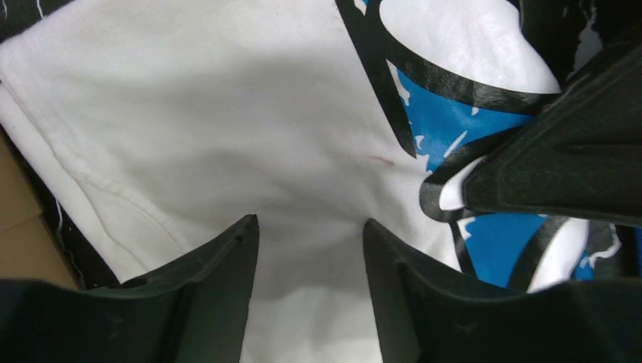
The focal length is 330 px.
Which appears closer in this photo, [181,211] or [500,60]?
[500,60]

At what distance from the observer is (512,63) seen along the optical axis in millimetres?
110

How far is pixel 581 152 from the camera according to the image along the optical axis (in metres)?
0.102

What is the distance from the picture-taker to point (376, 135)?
13.0cm

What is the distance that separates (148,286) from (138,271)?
0.116 m

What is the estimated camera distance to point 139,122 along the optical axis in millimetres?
142

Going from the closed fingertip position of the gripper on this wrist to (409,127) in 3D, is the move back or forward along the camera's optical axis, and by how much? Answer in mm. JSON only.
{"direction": "back", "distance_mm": 24}

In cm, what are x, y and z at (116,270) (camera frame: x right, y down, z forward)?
(-10.8, 4.7, 17.6)

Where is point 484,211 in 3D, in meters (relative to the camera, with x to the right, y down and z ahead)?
(0.066, 0.010, 0.126)

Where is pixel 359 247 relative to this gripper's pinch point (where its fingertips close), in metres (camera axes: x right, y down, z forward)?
(0.023, 0.011, 0.000)

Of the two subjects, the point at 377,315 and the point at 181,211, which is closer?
the point at 377,315

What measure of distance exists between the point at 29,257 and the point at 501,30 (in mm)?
237

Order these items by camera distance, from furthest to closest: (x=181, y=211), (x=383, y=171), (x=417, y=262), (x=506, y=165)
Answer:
(x=181, y=211) → (x=383, y=171) → (x=506, y=165) → (x=417, y=262)

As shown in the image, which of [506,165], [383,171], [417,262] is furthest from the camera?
[383,171]

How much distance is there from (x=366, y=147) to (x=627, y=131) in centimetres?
8.0

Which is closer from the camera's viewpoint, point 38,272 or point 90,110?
point 90,110

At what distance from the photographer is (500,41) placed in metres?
0.110

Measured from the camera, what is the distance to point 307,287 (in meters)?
0.159

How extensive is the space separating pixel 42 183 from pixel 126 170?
71 millimetres

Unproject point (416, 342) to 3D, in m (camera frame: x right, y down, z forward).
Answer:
(0.023, 0.036, 0.074)

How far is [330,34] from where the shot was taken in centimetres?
11.9

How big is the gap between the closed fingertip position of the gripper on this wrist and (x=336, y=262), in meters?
0.023

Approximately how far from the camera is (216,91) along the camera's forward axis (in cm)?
13.2

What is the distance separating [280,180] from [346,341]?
9.0cm

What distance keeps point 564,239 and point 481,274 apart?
33 mm

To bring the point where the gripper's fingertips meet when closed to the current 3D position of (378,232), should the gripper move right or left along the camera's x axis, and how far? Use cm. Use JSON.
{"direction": "right", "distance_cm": 2.6}

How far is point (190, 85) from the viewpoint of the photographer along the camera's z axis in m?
0.132
